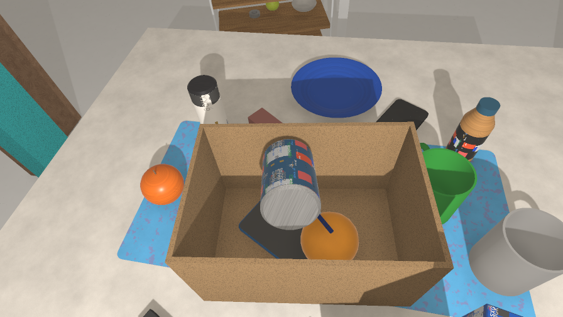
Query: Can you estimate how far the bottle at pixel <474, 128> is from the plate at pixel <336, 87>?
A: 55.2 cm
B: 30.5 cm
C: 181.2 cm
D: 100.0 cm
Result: B: 30.5 cm
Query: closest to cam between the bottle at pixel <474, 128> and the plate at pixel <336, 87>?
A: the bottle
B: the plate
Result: A: the bottle
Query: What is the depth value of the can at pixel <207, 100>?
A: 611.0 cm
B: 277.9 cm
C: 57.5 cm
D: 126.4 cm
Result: C: 57.5 cm
